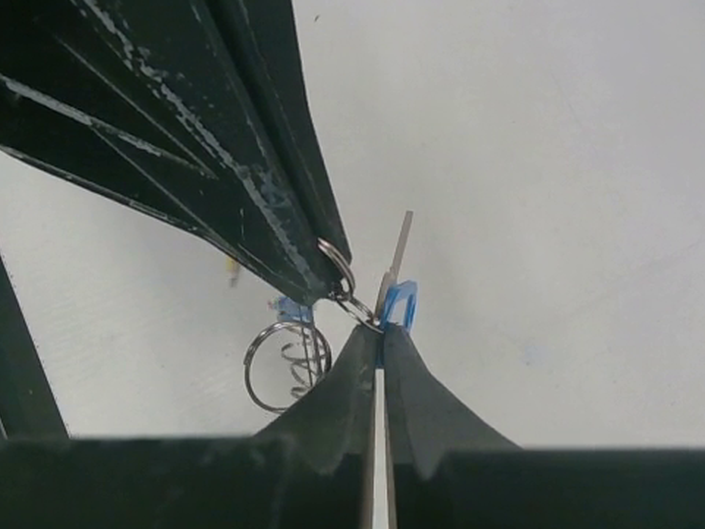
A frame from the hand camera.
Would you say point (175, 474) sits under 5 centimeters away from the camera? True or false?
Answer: True
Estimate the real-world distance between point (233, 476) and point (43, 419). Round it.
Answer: 39 centimeters
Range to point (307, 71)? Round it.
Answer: 45 centimeters
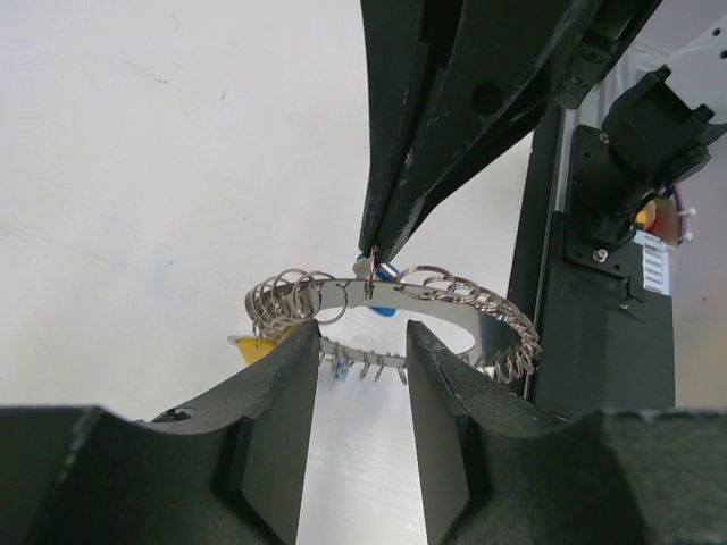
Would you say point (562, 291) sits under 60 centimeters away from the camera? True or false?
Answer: True
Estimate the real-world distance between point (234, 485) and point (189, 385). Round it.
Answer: 32 centimeters
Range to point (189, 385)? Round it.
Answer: 35 centimeters
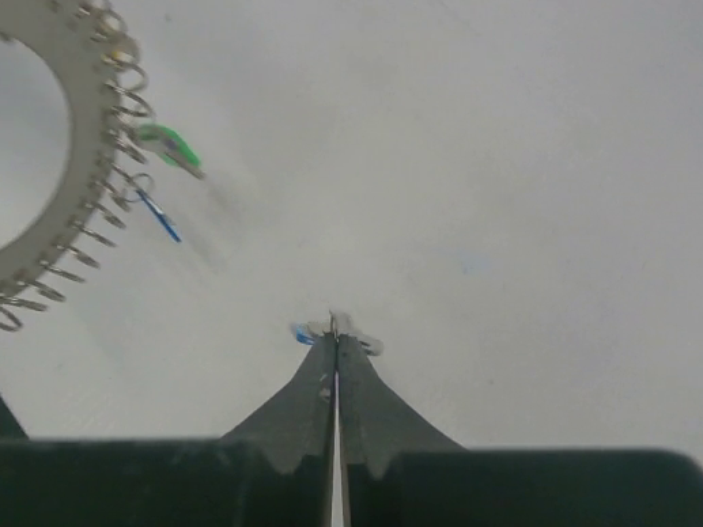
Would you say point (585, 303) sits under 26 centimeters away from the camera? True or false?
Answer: False
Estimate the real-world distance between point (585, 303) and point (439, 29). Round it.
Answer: 24 centimeters
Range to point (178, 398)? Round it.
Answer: 35 centimeters
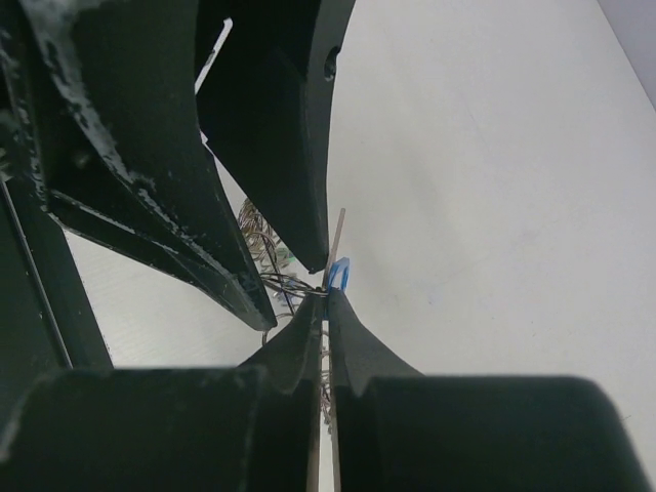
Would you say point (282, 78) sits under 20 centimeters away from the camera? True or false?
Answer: True
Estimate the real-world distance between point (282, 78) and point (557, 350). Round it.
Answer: 44 centimeters
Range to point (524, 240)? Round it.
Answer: 45 centimeters
